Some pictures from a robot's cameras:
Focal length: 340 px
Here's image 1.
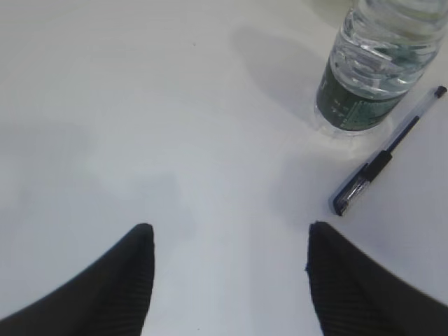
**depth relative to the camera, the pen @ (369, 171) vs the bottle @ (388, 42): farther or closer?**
farther

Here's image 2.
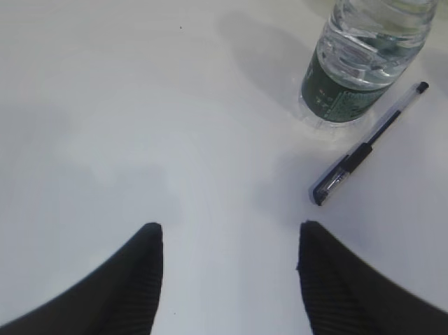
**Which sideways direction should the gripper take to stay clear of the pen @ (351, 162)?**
left

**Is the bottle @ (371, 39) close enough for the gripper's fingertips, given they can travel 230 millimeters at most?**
Yes

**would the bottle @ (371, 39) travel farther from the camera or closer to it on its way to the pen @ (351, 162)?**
farther

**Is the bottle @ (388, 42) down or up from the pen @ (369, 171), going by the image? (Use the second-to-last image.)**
up

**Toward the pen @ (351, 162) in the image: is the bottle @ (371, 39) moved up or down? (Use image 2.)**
down

